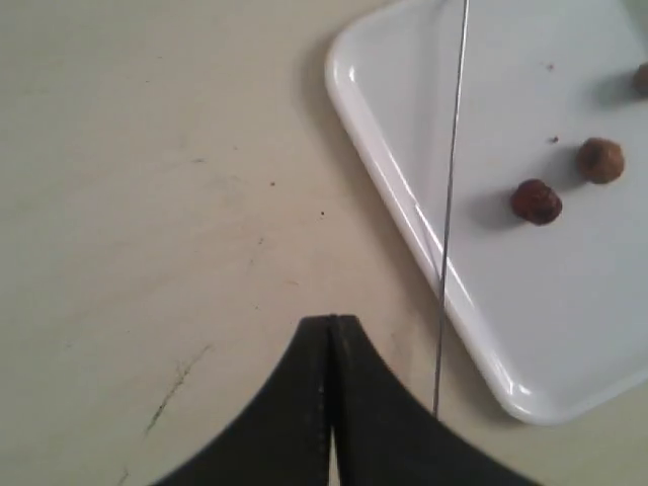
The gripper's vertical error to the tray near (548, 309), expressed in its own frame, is 8.0 centimetres down.
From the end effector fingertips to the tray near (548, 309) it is 21.9 centimetres.
